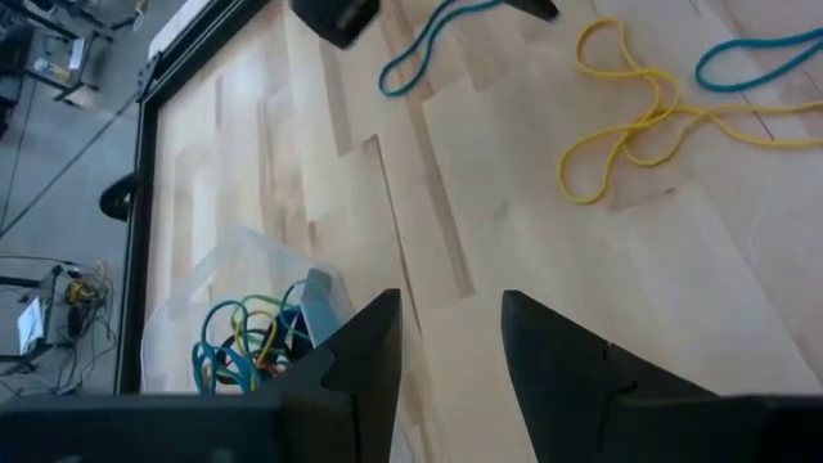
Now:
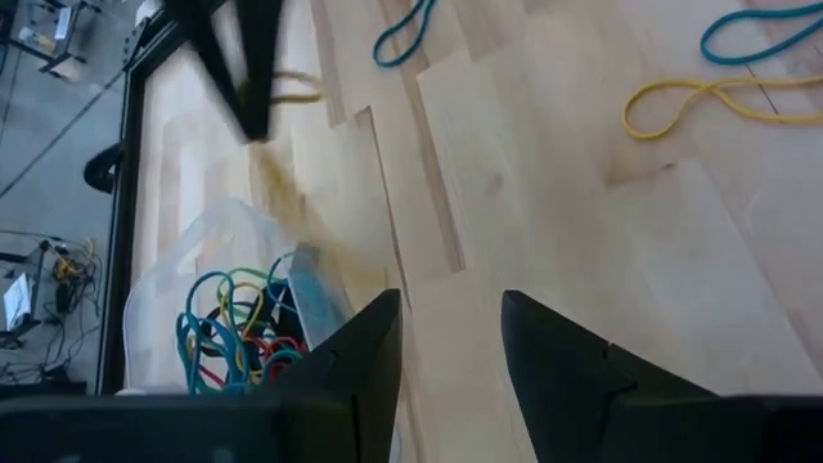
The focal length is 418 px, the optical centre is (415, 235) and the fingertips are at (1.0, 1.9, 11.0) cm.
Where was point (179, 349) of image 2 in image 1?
[195, 376]
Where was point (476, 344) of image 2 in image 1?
[487, 366]
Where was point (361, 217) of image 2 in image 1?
[371, 243]
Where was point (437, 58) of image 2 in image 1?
[441, 86]
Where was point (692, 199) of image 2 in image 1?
[694, 223]
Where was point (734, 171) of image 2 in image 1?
[734, 195]
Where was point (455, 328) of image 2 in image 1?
[466, 352]
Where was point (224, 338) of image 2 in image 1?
[239, 366]
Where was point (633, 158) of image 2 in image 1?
[635, 184]
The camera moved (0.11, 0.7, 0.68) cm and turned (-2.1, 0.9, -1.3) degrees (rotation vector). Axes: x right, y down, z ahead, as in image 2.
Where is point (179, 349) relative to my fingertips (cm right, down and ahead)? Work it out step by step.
Same point in image 1: (195, 376)
Lens distortion: small
With the camera's turn undone = (195, 376) rotated by (2.1, -0.9, 1.3) degrees = (186, 355)
Disparity in x = 186 − 179 = 7 px, too small to triangulate
Depth ≈ 28.2 cm
Right of the camera ≈ -16.1 cm
Down from the camera ≈ 7.8 cm
From the fingertips = (right, down, depth) − fingertips = (-16.1, 7.8, 28.2) − (1.0, 1.9, 11.0) = (-17.1, 5.9, 17.2) cm
Would closing now pinch that exact spot? no
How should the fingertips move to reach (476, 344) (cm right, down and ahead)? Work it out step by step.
Same point in image 1: (487, 366)
Lens distortion: small
With the camera's turn undone = (487, 366) rotated by (2.1, -0.9, 1.3) degrees = (477, 351)
Disparity in y = 351 − 344 = 7 px, too small to triangulate
Depth ≈ 23.8 cm
Right of the camera = (x − centre x) × depth ÷ focal length = (476 − 415) × 23.8 ÷ 418 = 3.5 cm
Down from the camera = (y − centre y) × depth ÷ focal length = (344 − 235) × 23.8 ÷ 418 = 6.2 cm
From the fingertips = (right, down, depth) − fingertips = (3.5, 6.2, 23.8) − (1.0, 1.9, 11.0) = (2.5, 4.3, 12.8) cm
Would closing now pinch that exact spot? no
